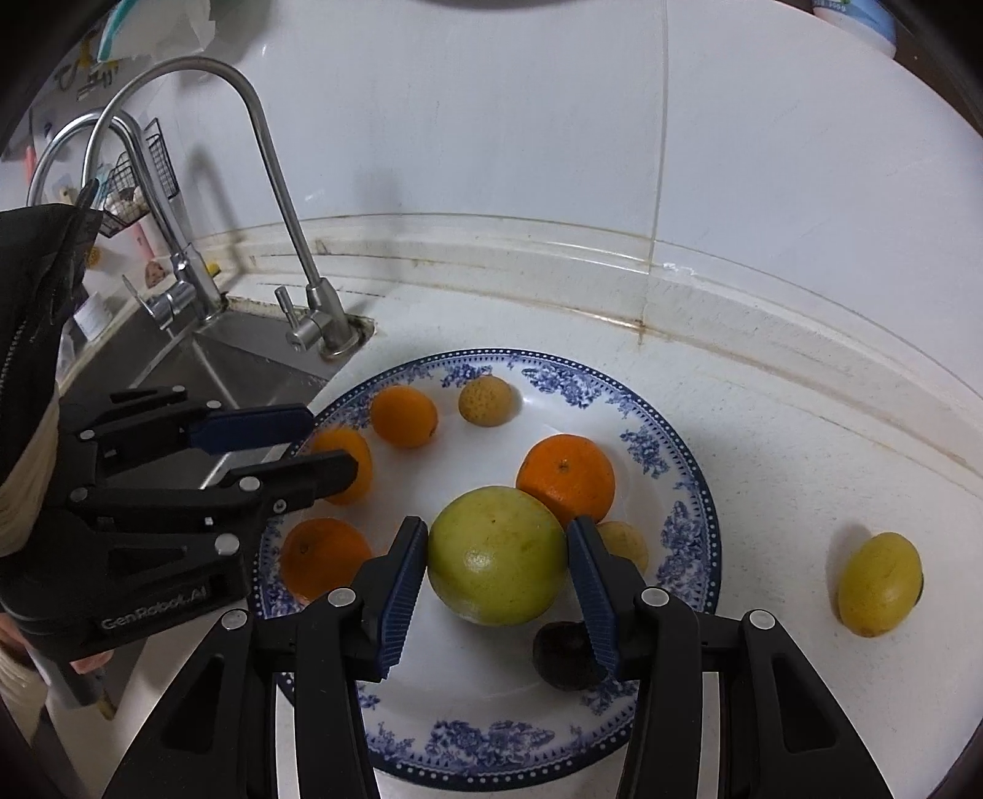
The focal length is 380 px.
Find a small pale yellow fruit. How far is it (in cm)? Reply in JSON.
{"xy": [486, 403], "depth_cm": 18.9}
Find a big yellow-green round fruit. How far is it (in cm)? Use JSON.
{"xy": [496, 551], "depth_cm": 10.5}
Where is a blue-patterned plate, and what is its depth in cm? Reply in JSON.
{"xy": [466, 714], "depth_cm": 11.0}
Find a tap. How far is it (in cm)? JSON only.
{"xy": [325, 326], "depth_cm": 26.1}
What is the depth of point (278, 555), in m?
0.151
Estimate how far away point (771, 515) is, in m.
0.153
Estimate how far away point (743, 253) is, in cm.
18.2
